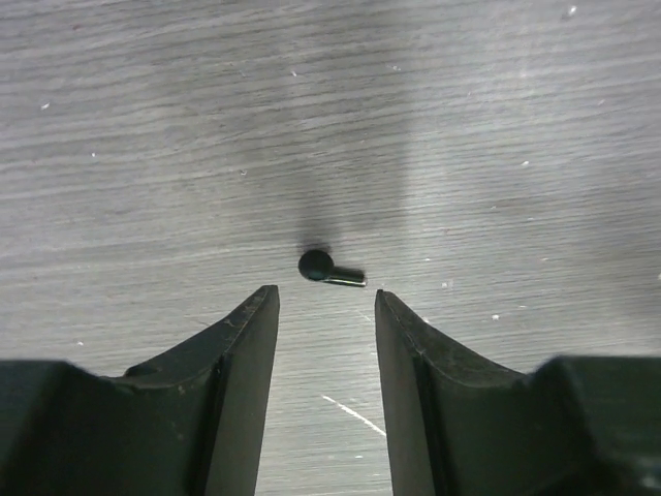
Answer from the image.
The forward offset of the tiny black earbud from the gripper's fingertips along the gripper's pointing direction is two centimetres.
